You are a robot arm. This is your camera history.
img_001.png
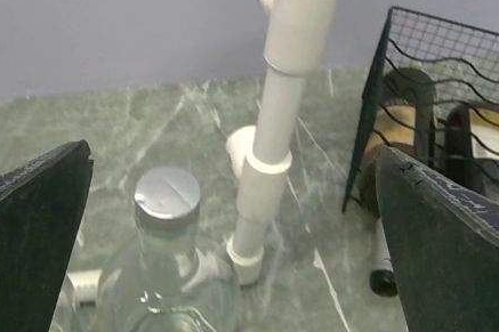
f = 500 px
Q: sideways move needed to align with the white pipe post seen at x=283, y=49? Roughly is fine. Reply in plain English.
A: Roughly 23 mm to the right for the white pipe post seen at x=283, y=49.
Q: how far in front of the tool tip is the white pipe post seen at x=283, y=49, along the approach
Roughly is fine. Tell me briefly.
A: 115 mm from the fingertips.
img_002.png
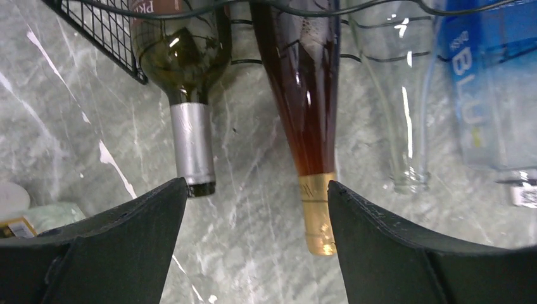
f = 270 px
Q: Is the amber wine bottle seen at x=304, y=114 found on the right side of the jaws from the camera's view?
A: yes
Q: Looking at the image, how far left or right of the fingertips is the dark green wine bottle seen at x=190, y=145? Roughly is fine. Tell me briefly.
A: Estimate: 50 mm to the left.
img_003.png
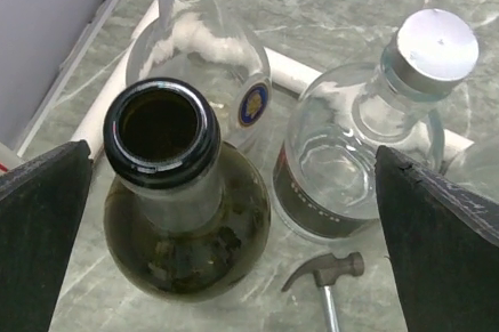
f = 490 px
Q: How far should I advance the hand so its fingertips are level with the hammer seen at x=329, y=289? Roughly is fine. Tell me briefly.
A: Roughly 43 mm.
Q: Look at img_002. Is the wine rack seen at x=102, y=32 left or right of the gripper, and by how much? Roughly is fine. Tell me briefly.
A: Looks like 146 mm to the left.
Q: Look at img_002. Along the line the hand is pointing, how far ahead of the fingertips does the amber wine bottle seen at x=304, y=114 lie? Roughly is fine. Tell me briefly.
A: 73 mm more.
